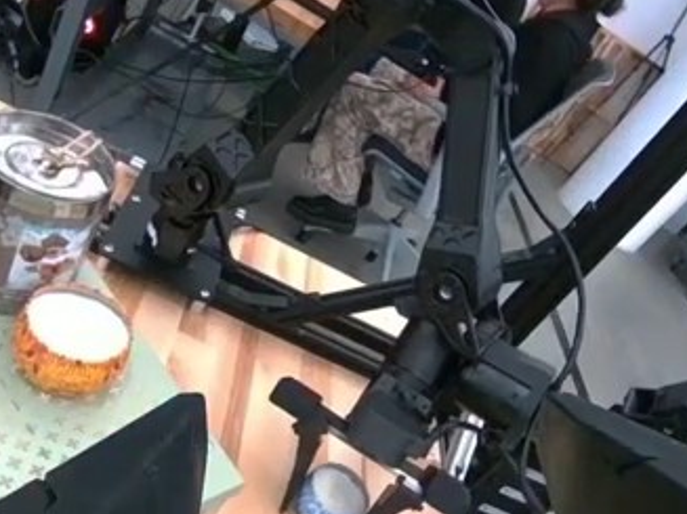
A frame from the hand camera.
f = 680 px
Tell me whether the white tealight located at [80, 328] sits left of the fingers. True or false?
True.
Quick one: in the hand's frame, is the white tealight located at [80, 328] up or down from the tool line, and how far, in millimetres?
Down: 82 mm.
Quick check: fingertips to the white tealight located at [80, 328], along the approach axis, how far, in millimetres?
Approx. 255 mm.
